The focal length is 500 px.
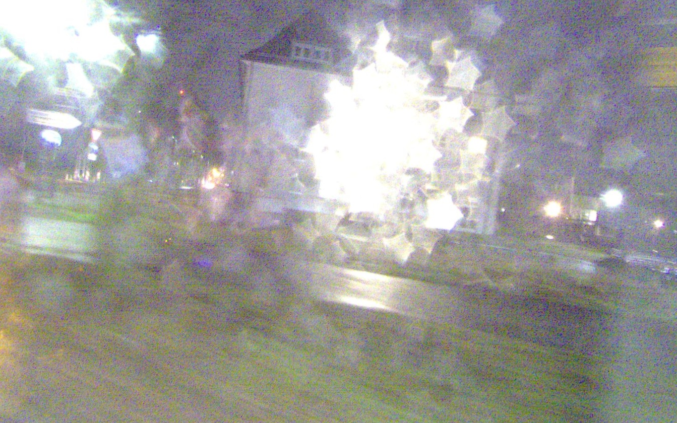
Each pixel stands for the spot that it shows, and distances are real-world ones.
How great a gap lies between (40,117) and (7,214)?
10983 millimetres

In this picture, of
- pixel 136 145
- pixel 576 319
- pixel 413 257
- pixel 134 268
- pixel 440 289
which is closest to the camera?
pixel 136 145

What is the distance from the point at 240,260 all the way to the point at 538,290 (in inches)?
248

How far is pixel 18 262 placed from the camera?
22.6ft

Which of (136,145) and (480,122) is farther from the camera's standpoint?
(480,122)

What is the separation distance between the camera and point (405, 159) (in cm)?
4405

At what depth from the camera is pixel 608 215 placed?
118ft

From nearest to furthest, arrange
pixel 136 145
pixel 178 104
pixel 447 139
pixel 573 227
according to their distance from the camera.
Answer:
pixel 136 145
pixel 178 104
pixel 447 139
pixel 573 227

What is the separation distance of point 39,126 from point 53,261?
11.8 meters

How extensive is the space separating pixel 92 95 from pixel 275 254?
315 inches

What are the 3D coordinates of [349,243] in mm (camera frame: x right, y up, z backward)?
(316, -980, -15770)

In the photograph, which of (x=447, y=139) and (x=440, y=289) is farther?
(x=447, y=139)

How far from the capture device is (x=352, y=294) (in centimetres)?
792

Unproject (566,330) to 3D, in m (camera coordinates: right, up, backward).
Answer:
(3.30, -1.66, -7.55)

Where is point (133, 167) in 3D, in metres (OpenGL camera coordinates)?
(-2.43, 0.50, -5.73)

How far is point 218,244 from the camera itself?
12002 mm

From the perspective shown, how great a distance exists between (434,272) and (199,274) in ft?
19.4

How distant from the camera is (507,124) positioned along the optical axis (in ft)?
150

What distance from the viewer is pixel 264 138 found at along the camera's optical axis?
41742mm

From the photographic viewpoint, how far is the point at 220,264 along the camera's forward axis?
9.25 meters

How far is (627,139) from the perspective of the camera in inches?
2810

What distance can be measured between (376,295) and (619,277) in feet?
40.4

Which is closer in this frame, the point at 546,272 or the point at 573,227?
the point at 546,272
